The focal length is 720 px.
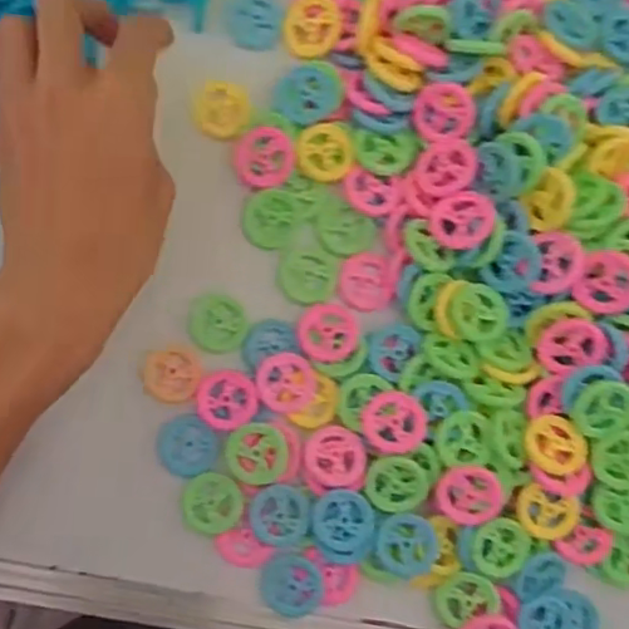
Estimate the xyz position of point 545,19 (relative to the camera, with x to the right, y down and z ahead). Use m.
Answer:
(0.116, -0.151, 0.407)

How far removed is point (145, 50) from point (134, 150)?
0.041m

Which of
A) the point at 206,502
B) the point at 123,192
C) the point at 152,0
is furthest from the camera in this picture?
the point at 152,0

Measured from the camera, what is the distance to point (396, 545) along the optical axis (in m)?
0.353

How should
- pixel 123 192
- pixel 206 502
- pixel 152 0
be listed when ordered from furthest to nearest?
pixel 152 0
pixel 206 502
pixel 123 192

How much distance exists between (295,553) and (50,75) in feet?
0.782

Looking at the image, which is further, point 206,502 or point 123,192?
point 206,502

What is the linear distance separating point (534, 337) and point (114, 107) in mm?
232

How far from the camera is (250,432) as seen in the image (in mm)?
345

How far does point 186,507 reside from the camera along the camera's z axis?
338 millimetres

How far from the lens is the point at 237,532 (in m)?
0.341

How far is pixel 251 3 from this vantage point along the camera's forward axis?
0.384m

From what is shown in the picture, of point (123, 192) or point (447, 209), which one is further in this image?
point (447, 209)

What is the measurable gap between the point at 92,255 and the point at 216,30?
18.2cm

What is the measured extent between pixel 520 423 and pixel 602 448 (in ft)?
0.134

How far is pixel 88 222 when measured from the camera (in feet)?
0.863

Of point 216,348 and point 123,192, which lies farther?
point 216,348

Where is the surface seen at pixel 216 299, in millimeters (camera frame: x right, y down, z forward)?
(-50, -7, 356)

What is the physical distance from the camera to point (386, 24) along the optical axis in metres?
0.389

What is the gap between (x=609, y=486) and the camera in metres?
0.369

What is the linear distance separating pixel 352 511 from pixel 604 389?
134 millimetres

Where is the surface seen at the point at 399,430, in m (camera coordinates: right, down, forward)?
(0.040, 0.057, 0.353)

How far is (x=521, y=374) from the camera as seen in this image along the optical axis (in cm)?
37.8
